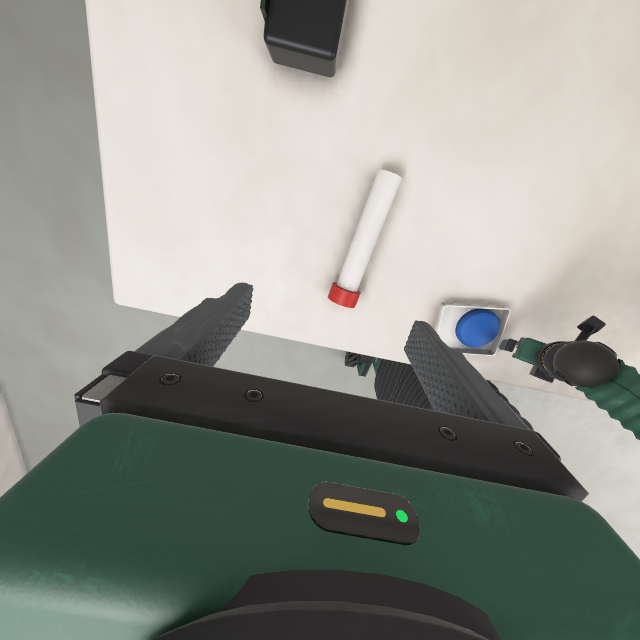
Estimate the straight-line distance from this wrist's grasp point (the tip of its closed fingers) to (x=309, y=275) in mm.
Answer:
479

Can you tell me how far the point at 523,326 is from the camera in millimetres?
685

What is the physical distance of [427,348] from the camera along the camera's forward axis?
0.16 metres

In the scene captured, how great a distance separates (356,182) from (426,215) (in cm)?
16.9

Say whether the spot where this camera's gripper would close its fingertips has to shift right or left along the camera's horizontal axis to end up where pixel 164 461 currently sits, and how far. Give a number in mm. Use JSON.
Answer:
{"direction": "left", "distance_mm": 35}

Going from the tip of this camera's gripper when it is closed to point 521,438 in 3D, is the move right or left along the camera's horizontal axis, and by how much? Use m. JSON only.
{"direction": "right", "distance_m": 0.048}

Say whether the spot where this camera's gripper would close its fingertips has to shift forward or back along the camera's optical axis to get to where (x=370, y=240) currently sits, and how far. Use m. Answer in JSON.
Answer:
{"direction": "forward", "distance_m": 0.379}

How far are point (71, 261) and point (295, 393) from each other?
2.05m

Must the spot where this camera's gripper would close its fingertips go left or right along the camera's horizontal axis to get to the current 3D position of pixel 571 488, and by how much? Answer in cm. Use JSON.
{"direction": "right", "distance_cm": 5.0}

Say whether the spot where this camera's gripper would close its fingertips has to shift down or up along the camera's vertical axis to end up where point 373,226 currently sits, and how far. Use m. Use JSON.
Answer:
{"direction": "up", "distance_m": 0.190}

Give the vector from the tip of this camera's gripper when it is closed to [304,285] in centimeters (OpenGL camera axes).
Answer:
(-4.6, 8.3, -47.6)

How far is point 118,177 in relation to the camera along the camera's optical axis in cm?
58.1

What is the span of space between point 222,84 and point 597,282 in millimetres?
918

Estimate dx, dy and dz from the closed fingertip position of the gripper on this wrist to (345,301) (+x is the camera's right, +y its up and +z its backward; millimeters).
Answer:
(49, 40, -417)

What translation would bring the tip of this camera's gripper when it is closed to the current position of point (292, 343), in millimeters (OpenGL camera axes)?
(-180, -148, -1504)

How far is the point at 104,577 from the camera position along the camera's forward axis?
1.33 inches

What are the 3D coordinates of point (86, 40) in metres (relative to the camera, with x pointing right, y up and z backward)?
(-0.992, 1.187, -1.149)

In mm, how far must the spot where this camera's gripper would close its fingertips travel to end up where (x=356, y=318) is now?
513

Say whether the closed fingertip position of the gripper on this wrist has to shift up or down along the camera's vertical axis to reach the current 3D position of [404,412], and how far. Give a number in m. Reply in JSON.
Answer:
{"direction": "down", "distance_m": 0.026}

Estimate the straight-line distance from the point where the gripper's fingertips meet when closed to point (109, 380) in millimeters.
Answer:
130
